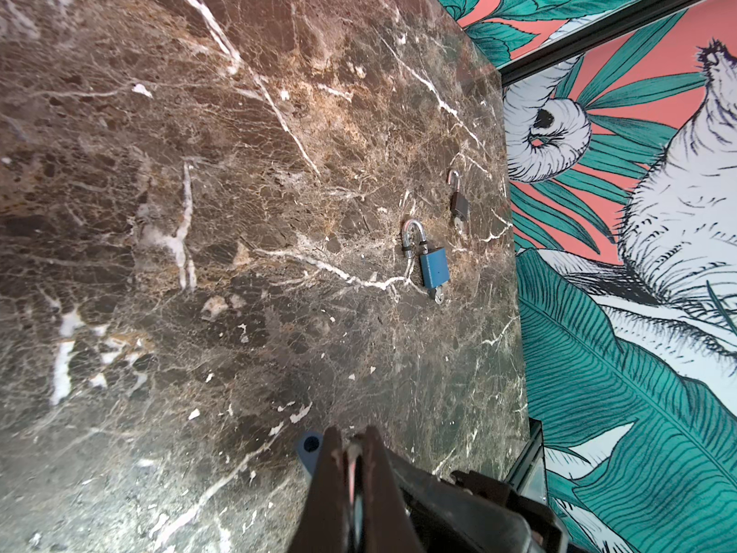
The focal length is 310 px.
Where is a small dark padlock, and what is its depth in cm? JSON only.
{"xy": [457, 202], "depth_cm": 44.1}
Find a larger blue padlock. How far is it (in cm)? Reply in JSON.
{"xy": [433, 260], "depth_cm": 36.8}
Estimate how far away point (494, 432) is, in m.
0.507
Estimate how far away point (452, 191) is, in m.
0.451
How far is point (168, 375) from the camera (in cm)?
17.5
